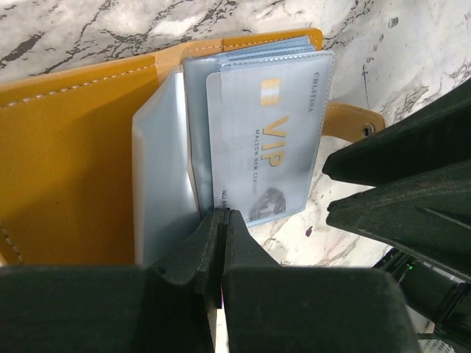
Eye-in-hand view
Question: Between saying the card holder at column 66, row 173 is on the photo's right and saying it is on the photo's left, which is the mistake, the first or the second?
Answer: the first

Question: Which side of the photo is the card holder at column 66, row 173 on, left or right?
Answer: left

